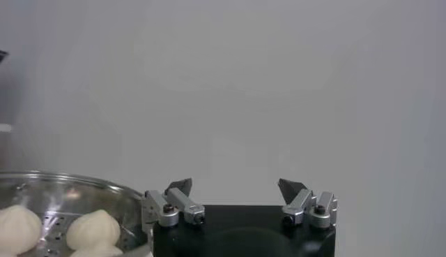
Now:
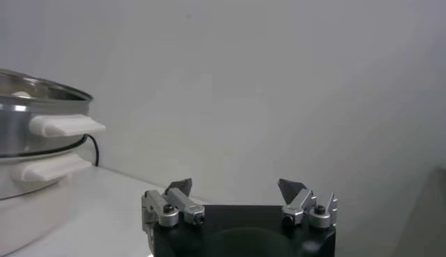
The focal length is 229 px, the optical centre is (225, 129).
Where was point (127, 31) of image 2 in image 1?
[210, 128]
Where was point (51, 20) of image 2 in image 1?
[145, 119]
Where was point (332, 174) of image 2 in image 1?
out of view
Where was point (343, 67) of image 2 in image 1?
out of view
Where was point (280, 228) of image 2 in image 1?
on the gripper
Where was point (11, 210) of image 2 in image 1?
out of view
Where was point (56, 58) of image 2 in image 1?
[144, 152]
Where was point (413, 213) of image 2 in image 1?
out of view
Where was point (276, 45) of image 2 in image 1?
[392, 150]
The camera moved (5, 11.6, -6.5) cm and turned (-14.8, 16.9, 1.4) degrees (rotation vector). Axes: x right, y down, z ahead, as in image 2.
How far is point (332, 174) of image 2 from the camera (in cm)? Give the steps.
Same point in image 1: out of view, so can't triangulate
Depth by eye ≈ 56.6 cm
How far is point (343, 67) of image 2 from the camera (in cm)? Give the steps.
Same point in image 1: out of view, so can't triangulate
Depth by eye ≈ 53.2 cm
